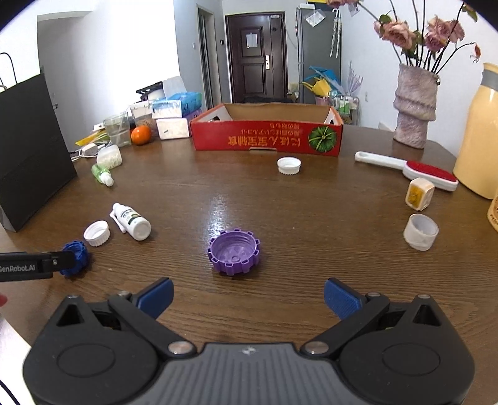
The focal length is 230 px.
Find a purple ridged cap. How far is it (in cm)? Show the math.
Location: (233, 250)
Endpoints: (207, 255), (260, 248)
Size in the image = √((260 - 207)² + (255 - 248)²) = 53 px
Physical size ≈ 5.3 cm
Distance from the camera = focal length × physical size / size in the image = 230 × 5.3 / 53 = 23.0 cm
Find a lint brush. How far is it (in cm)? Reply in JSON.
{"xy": [410, 167], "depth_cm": 35.6}
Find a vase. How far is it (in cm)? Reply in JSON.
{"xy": [414, 121], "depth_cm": 47.9}
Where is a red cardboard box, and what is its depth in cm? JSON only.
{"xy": [267, 132], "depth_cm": 44.7}
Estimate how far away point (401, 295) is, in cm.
19.1
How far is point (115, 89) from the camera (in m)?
2.431
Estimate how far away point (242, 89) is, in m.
4.220
